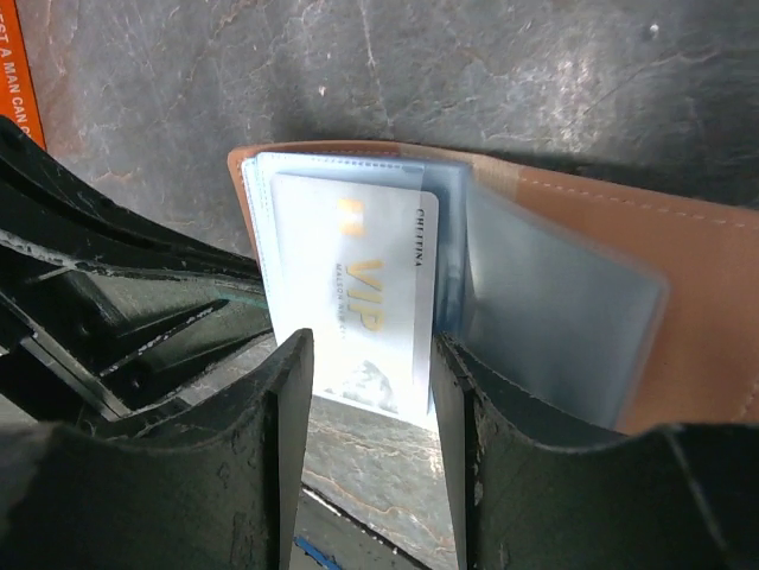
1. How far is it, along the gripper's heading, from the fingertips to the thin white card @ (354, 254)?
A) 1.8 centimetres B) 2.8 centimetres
A) 1.8 centimetres
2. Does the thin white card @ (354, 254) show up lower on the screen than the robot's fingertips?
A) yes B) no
B) no
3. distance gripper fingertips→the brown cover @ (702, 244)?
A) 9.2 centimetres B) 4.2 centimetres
A) 9.2 centimetres
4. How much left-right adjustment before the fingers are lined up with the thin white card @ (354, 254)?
Left by 0.5 centimetres.
